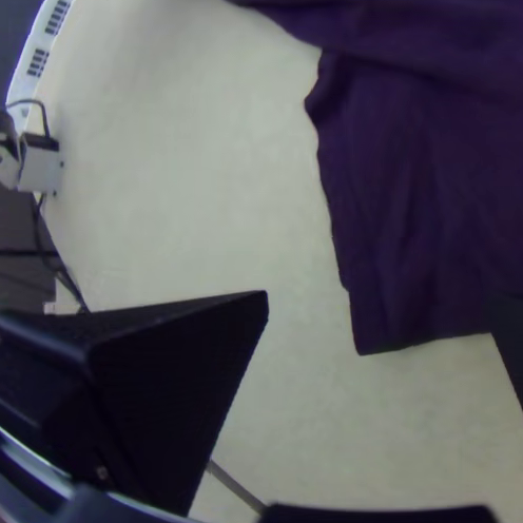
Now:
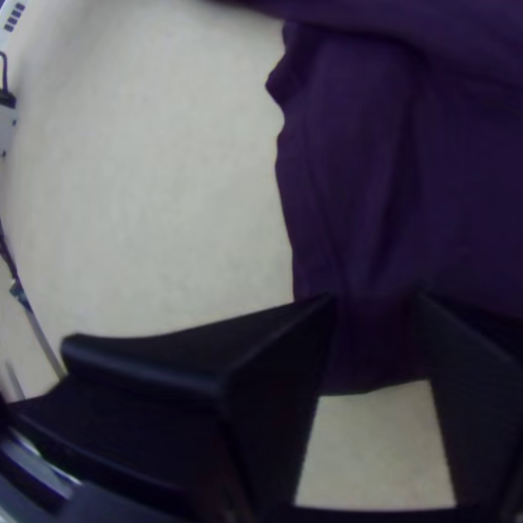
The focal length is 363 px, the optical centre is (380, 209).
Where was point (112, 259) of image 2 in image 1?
[177, 271]
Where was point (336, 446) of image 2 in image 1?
[369, 398]
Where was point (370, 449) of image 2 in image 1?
[395, 398]
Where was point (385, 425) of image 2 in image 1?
[404, 376]
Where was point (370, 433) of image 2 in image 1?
[394, 384]
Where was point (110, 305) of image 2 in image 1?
hidden
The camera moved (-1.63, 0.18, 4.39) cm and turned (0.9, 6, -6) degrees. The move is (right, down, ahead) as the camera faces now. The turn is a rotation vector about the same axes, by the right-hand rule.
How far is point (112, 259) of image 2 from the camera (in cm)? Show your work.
In image 1: (177, 271)
Lens distortion: too large to triangulate
Estimated depth ≈ 16.6 cm
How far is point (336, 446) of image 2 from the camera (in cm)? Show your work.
In image 1: (369, 398)
Lens distortion: too large to triangulate
Estimated depth ≈ 12.9 cm
